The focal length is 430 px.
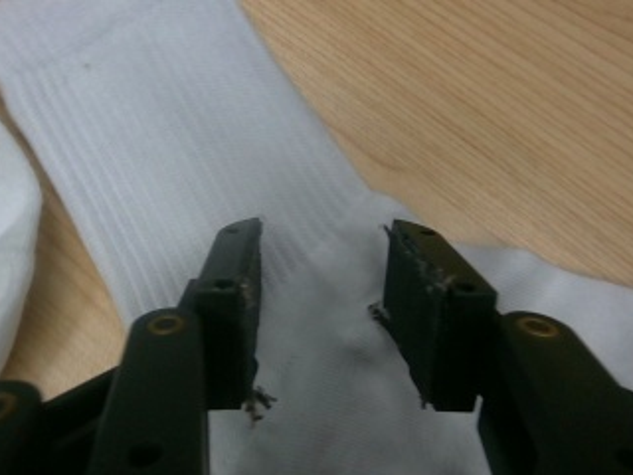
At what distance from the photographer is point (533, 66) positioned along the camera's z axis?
13.7 cm

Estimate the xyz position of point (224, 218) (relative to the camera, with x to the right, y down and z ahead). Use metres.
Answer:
(-0.025, -0.005, 0.114)

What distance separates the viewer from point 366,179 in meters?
0.12

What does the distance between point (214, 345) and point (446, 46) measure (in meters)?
0.12

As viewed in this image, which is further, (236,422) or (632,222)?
(632,222)

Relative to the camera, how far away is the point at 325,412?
0.299ft

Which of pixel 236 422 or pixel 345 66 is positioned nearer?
pixel 236 422

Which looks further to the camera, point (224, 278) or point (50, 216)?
point (50, 216)

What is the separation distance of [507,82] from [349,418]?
109 mm

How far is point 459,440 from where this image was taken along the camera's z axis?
3.69 inches

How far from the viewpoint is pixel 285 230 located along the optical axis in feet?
0.33

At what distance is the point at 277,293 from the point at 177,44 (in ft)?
0.27

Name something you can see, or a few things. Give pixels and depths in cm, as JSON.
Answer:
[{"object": "white sock", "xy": [190, 169], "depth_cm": 11.8}]

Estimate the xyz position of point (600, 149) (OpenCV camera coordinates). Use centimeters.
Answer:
(8.4, -2.6, 13.4)

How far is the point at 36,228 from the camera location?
0.10 m

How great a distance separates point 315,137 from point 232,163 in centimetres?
2.5

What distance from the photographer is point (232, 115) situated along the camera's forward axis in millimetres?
122

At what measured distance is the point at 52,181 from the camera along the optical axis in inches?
4.39
